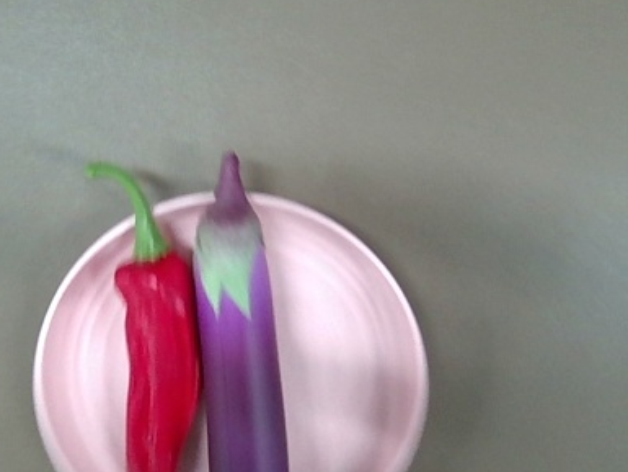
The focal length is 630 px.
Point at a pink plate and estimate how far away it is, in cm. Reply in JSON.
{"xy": [351, 358], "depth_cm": 34.7}
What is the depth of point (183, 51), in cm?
31.7
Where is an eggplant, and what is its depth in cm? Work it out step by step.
Pixel: (247, 440)
Edge pixels: (206, 413), (282, 409)
Size in pixels = √((282 − 206)² + (413 − 409)²) = 76 px
True size ≈ 3.7 cm
Distance = focal length × true size ÷ size in pixels = 630 × 3.7 ÷ 76 = 30.7 cm
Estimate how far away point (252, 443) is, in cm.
30.3
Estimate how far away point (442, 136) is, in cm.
33.5
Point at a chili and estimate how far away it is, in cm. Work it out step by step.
Pixel: (165, 373)
Edge pixels: (125, 329), (196, 319)
Size in pixels = √((196 − 125)² + (329 − 319)²) = 72 px
True size ≈ 3.5 cm
Distance = focal length × true size ÷ size in pixels = 630 × 3.5 ÷ 72 = 30.6 cm
